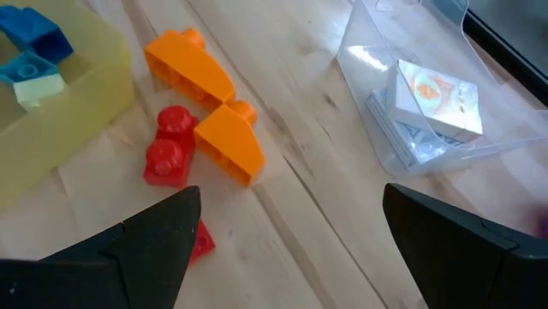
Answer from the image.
### Would denying that the red brick at (169, 148) is to the right of the card pack at (435, 98) be a mistake?
no

### If the card pack at (435, 98) stays put and the red brick at (169, 148) is nudged so they touch, which way is the red brick at (169, 148) nudged, right or left, as the camera sees it?
right

